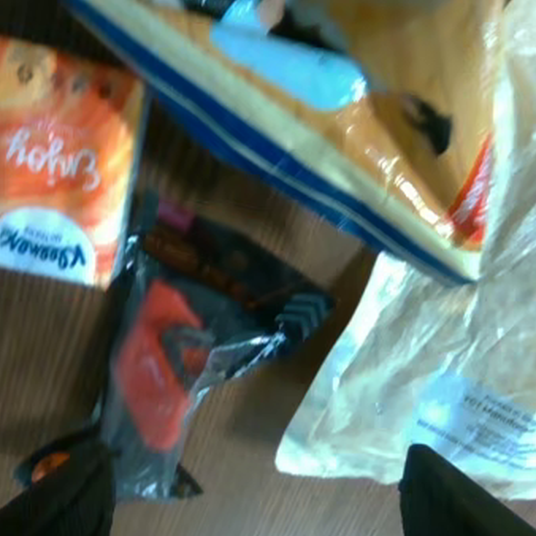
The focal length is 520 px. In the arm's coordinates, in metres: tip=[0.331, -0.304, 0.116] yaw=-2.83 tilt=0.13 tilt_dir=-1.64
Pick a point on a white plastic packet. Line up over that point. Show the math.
White plastic packet: at (470, 370)
Going straight down, the gripper lands at: (243, 283)
Error right in the image ≈ 0.096 m
Error up in the image ≈ -0.039 m
Image right, in the arm's axes = (cos(yaw), sin(yaw)) = (cos(-2.83), sin(-2.83)) = (-0.952, -0.307)
Image up, in the arm's axes = (-sin(yaw), cos(yaw)) = (0.307, -0.952)
Move = error right * image right + error up * image up = 0.096 * (-0.952, -0.307) + (-0.039) * (0.307, -0.952) = (-0.103, 0.008) m
Goal = tip + move = (0.331, -0.304) + (-0.103, 0.008) = (0.228, -0.296) m
Distance to move = sqrt((-0.103)^2 + 0.008^2) = 0.103 m
Lined up to begin with (within 0.02 m)? 0.103 >= 0.02, so no
